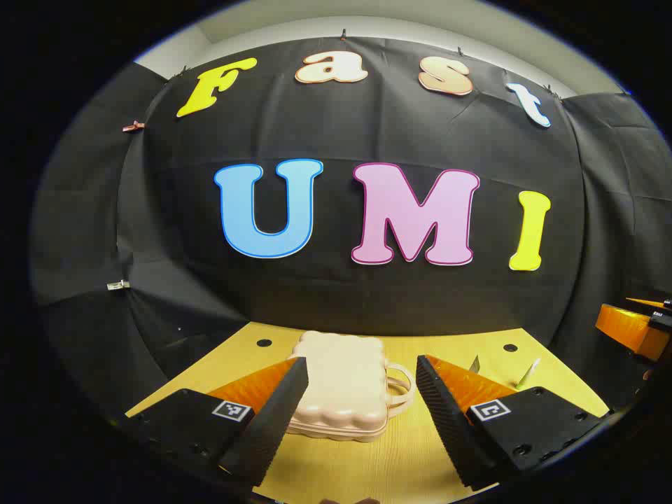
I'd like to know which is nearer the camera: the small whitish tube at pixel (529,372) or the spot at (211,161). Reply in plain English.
Depth-wise, of the small whitish tube at pixel (529,372) and the spot at (211,161), the nearer is the small whitish tube at pixel (529,372).

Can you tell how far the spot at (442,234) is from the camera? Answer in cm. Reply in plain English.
The spot at (442,234) lies at roughly 57.6 cm from the camera.

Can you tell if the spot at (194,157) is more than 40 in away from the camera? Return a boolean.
false

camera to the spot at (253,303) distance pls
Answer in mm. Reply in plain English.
From the viewpoint of this photo, the spot at (253,303) is 737 mm away.

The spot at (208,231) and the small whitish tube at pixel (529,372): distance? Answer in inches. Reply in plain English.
The distance of the spot at (208,231) from the small whitish tube at pixel (529,372) is about 39.5 in.

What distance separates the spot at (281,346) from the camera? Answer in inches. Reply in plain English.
From where the picture was taken, the spot at (281,346) is about 25.9 in away.

